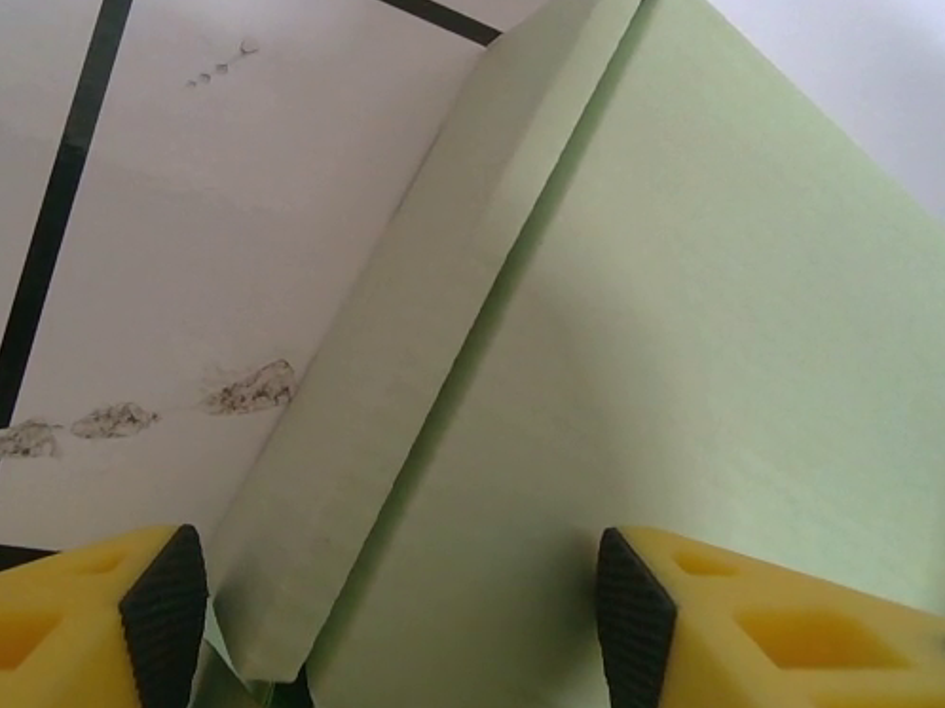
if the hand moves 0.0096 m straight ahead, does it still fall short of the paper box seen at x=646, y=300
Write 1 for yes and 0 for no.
1
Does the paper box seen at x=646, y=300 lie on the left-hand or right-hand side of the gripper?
Right
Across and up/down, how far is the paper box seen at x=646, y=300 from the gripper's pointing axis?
Right 0.033 m, up 0.026 m
